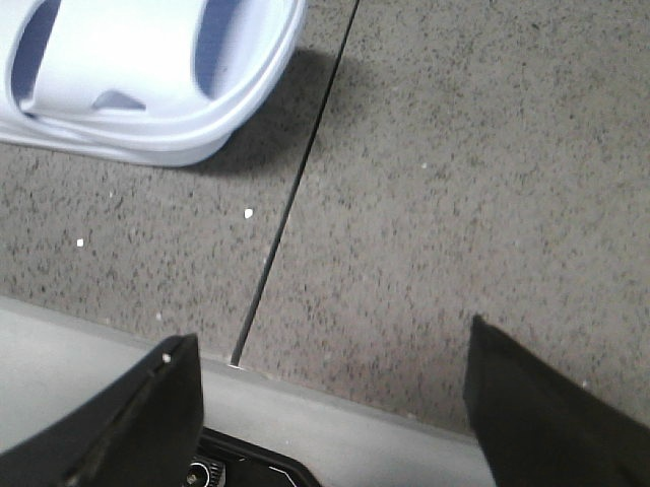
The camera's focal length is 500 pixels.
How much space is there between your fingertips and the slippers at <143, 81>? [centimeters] 19.3 cm from the fingertips.
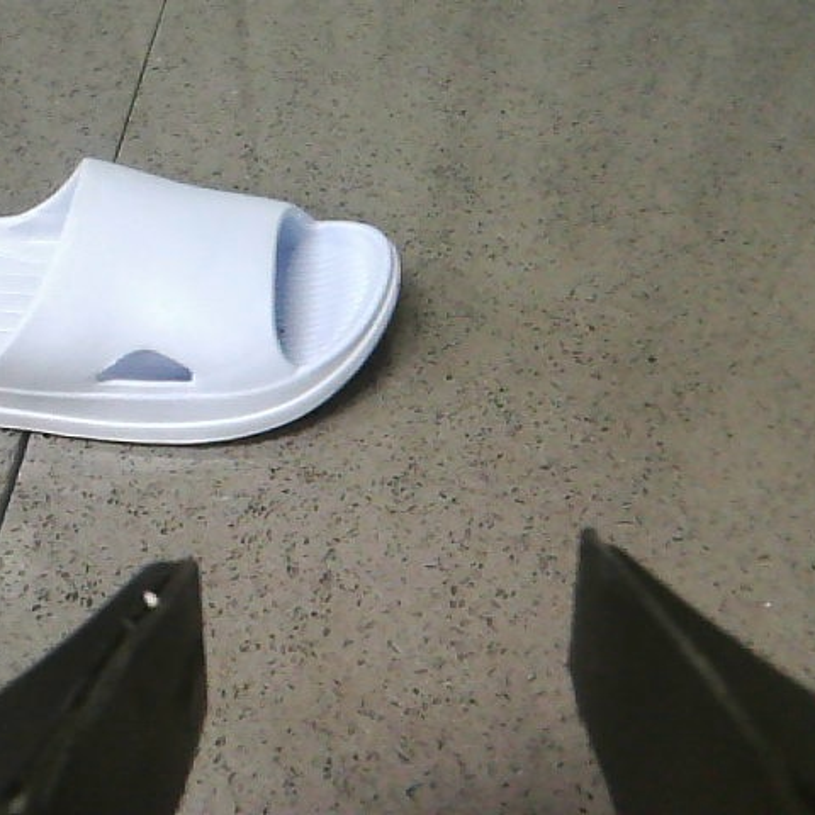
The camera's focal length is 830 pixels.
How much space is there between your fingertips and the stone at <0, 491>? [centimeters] 21.7 cm from the fingertips.
